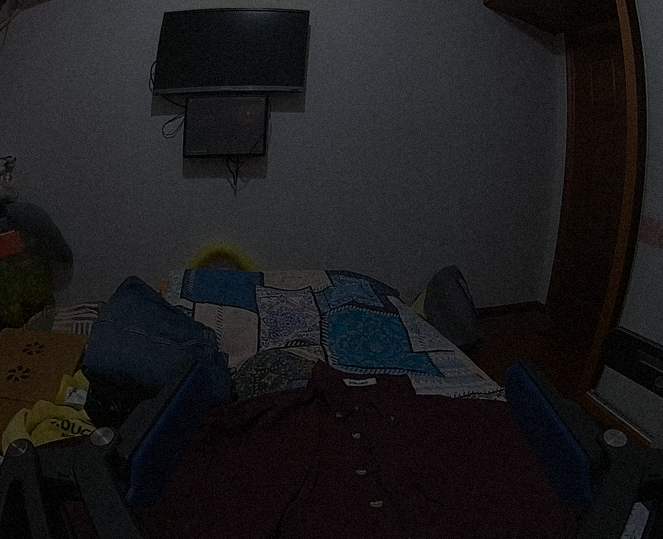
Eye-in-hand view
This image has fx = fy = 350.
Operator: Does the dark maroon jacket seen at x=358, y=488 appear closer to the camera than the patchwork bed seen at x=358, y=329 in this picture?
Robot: Yes.
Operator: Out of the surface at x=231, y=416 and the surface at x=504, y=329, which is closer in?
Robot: The surface at x=231, y=416.
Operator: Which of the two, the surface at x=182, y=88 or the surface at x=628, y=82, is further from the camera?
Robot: The surface at x=182, y=88.
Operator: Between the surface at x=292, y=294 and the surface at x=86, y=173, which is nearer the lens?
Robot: The surface at x=292, y=294.
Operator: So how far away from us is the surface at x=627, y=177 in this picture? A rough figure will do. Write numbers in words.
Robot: Eighty-seven centimetres.
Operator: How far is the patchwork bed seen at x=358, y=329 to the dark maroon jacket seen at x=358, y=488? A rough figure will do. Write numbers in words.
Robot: Fifty-one centimetres.
